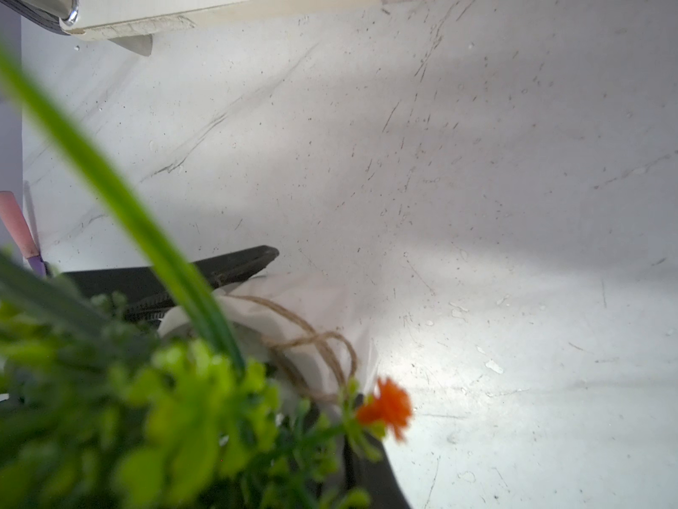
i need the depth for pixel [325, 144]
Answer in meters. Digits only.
0.220
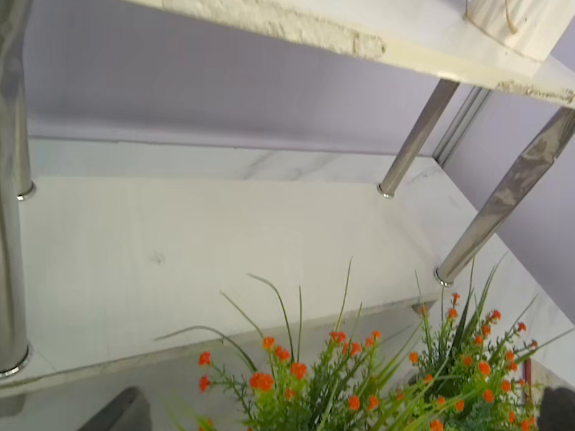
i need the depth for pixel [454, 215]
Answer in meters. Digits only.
0.797
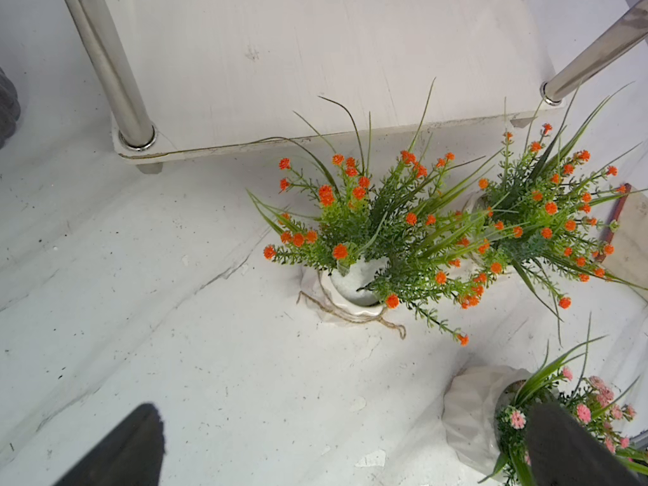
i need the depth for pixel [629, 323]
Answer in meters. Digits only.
0.515
